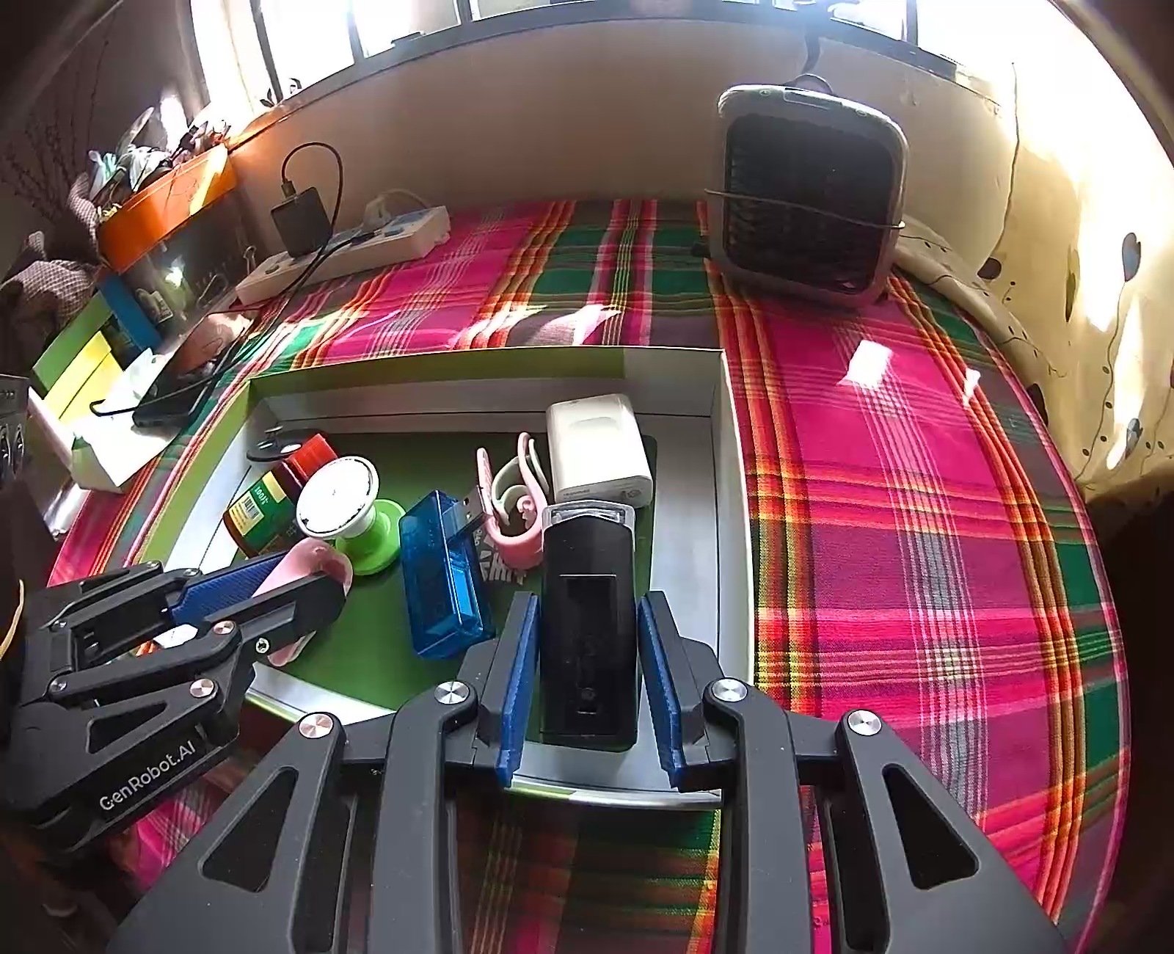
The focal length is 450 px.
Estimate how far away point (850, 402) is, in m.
0.186
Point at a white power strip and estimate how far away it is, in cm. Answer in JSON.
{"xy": [409, 236], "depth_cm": 31.9}
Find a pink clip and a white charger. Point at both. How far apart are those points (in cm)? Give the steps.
Pink clip: pixel (519, 551), depth ≈ 14.0 cm
White charger: pixel (596, 448), depth ≈ 15.2 cm
Offset across the image ≈ 4.1 cm
Depth offset = 15.2 - 14.0 = 1.2 cm
Straight-line distance = sqrt(offset across the image^2 + depth offset^2) = sqrt(4.1^2 + 1.2^2) = 4.3 cm
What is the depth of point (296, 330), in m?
0.293
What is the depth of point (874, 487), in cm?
15.7
